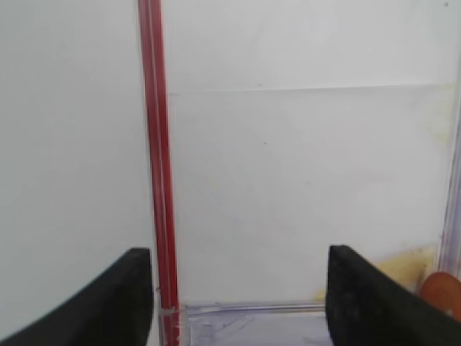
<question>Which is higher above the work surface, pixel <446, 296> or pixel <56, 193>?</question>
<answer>pixel <446, 296></answer>
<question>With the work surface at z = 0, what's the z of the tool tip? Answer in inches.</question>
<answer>4.3 inches</answer>
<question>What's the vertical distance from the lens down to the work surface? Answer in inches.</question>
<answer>8.6 inches</answer>
